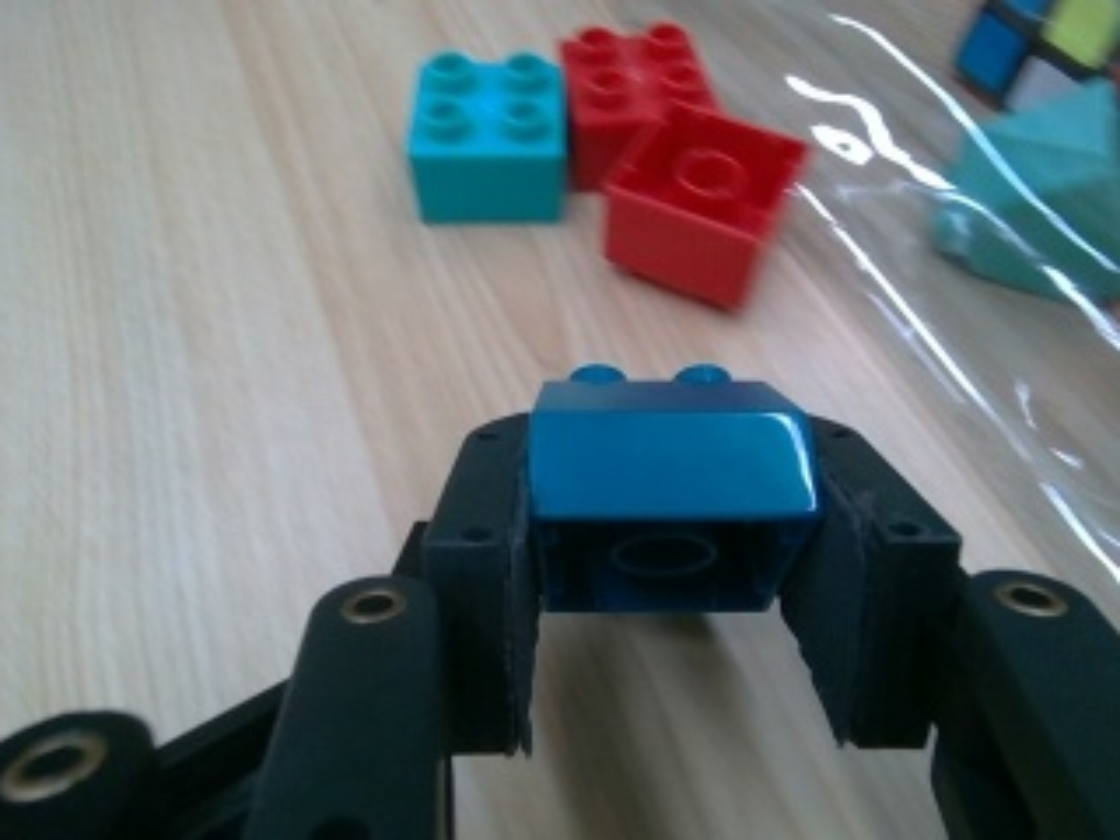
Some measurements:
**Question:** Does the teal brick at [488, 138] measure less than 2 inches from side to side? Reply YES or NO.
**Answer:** YES

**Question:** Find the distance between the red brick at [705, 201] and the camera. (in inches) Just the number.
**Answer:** 5.6

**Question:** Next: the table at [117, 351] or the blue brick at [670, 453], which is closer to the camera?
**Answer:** blue brick

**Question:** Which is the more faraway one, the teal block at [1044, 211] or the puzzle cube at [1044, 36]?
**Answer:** puzzle cube

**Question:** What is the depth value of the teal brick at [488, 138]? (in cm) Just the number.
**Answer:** 15.4

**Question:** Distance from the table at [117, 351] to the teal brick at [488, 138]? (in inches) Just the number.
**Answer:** 3.3

